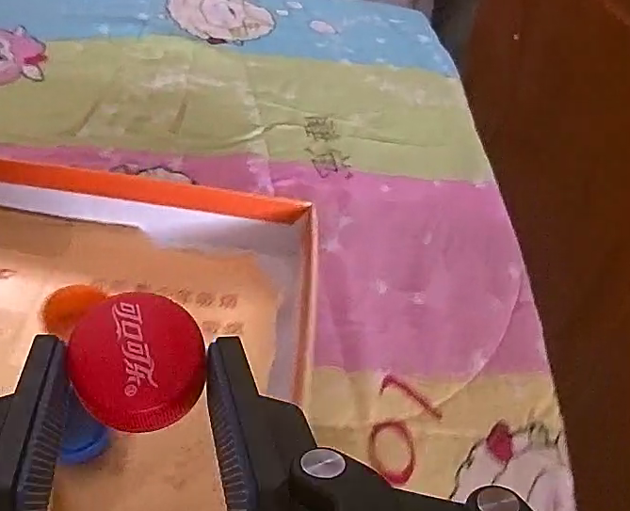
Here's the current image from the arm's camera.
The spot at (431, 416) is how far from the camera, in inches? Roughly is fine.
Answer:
9 in
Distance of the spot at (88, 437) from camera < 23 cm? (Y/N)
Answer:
Y
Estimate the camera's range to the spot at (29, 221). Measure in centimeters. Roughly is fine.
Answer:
25 cm
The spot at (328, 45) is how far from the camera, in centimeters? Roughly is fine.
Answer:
43 cm
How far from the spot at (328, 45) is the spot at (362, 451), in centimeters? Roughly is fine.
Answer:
32 cm
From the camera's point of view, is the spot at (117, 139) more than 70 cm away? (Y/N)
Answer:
N
